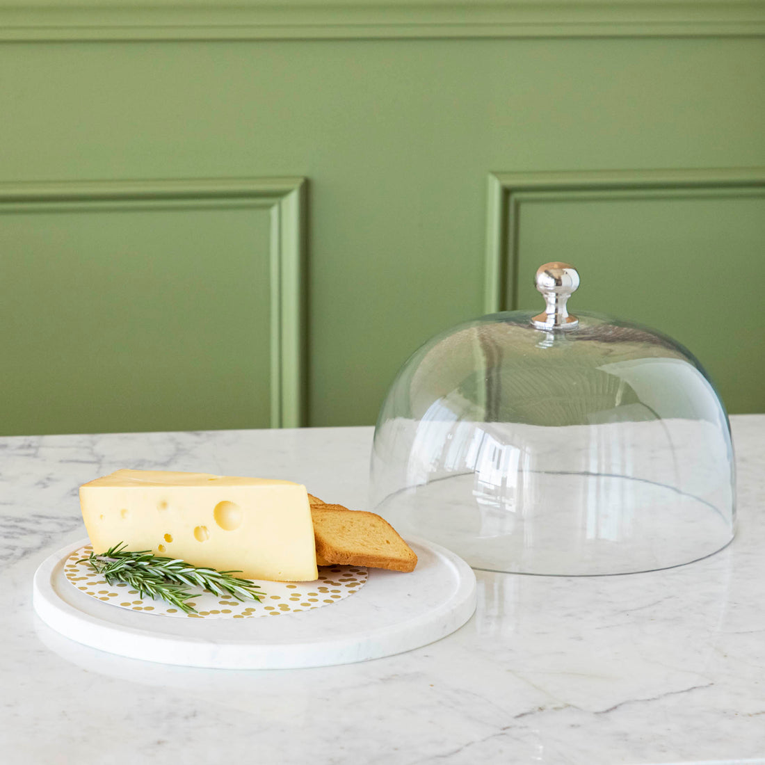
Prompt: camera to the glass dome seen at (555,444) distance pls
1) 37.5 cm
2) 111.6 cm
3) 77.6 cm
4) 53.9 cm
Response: 2

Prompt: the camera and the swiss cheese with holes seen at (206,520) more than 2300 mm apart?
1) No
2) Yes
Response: 1

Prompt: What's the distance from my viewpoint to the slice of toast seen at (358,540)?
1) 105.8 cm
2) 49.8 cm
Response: 1

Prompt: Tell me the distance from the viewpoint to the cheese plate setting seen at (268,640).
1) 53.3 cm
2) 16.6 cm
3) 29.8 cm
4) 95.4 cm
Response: 4

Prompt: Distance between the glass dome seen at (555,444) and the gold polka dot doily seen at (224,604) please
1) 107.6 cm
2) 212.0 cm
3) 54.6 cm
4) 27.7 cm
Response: 4

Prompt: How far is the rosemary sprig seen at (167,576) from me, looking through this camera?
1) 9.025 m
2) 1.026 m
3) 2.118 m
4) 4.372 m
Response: 2

